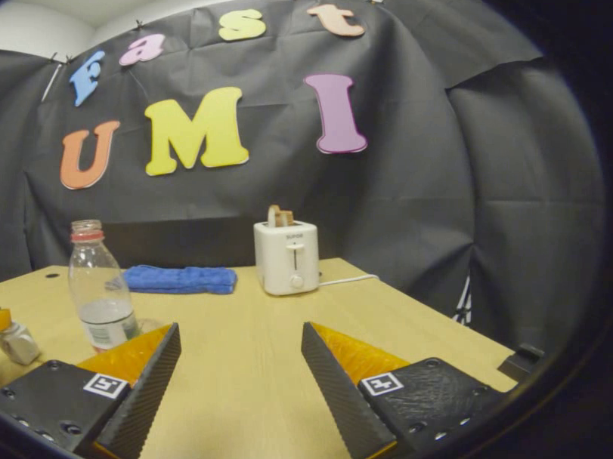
I'd like the distance from the camera to point (90, 313).
[A] 15.3 in
[B] 5.2 in
[C] 8.9 in
[D] 26.2 in
Answer: B
point (298, 107) further than 18 in from cam
[A] No
[B] Yes
Answer: B
How much distance separates the camera from point (91, 248)?
[A] 3.2 in
[B] 10.1 in
[C] 1.8 in
[D] 5.7 in
Answer: D
Need depth of point (54, 141) from the camera.
[A] 86.8 in
[B] 55.3 in
[C] 35.2 in
[D] 22.4 in
Answer: D
Point (54, 141) is how far from point (360, 133)?
[A] 88.5 in
[B] 51.8 in
[C] 151.2 in
[D] 30.4 in
Answer: B
Estimate depth: point (360, 133).
[A] 44.4 in
[B] 26.5 in
[C] 15.8 in
Answer: B
I'm wondering how far point (298, 107) is from point (179, 65).
[A] 21.1 in
[B] 10.4 in
Answer: A
What distance separates point (179, 65) from the camera?
[A] 36.0 in
[B] 25.0 in
Answer: B
